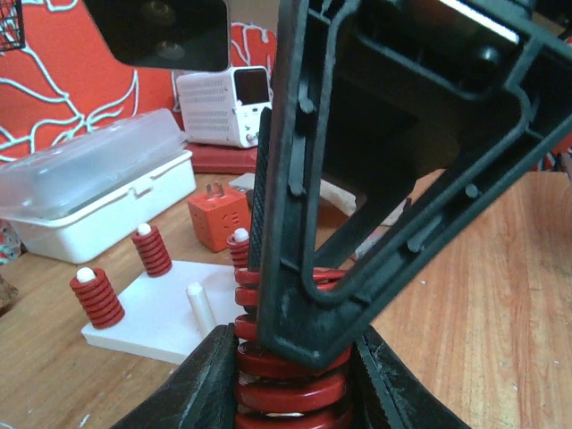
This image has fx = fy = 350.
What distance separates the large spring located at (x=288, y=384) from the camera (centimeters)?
The large spring located at (x=288, y=384) sits about 7.5 centimeters away.
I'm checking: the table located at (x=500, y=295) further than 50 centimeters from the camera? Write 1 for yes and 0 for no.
0
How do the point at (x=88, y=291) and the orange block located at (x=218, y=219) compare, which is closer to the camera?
Should be the point at (x=88, y=291).
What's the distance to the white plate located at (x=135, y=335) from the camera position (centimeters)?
About 31.4 centimeters from the camera.
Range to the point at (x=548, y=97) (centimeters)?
Somewhere near 6.6 centimeters.
